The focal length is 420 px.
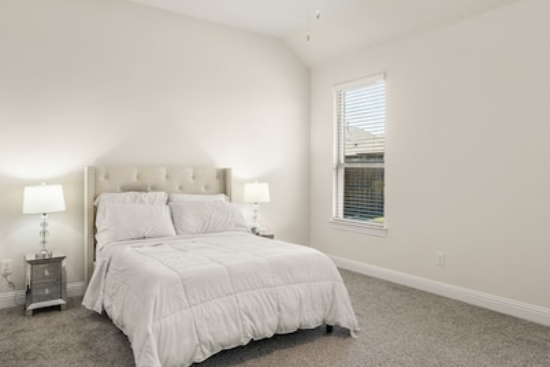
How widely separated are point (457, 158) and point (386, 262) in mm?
1437

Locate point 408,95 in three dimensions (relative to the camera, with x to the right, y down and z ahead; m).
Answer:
(1.43, -0.95, 4.40)

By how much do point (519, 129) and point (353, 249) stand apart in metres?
2.38

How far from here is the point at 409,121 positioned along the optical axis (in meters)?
4.40

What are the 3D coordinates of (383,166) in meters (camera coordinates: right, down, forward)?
(1.25, -0.20, 4.73)

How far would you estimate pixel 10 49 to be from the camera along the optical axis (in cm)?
384

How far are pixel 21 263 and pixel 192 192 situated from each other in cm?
172

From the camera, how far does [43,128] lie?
158 inches

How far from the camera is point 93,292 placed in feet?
11.5

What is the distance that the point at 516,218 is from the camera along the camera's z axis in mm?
3481

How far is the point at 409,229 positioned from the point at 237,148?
2.26 meters

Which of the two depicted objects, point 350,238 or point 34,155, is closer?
point 34,155

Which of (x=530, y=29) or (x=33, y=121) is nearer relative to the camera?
(x=530, y=29)

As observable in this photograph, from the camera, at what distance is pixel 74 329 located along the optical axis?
3.29 metres

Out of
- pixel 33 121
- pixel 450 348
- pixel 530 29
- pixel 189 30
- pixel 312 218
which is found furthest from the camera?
pixel 312 218

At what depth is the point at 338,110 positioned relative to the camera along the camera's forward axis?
5410mm

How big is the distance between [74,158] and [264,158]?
2214mm

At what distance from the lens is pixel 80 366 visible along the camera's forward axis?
2662 mm

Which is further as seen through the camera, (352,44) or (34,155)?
(352,44)

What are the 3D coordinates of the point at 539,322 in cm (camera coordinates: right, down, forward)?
(213, 111, 328)

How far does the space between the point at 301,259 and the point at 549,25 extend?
8.82 ft

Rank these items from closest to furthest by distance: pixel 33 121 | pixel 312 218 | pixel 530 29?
pixel 530 29 → pixel 33 121 → pixel 312 218

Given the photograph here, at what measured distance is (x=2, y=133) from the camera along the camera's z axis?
3827 mm
